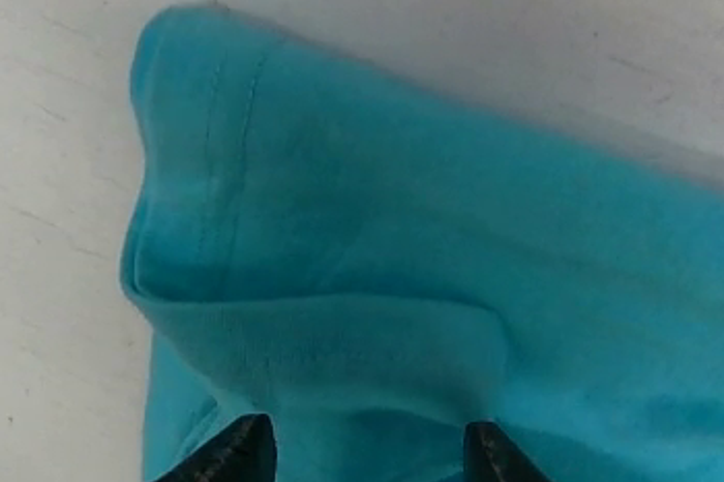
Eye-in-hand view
For the fingers to line up with the teal cloth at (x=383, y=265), the hand should shift three millimetres to the right.
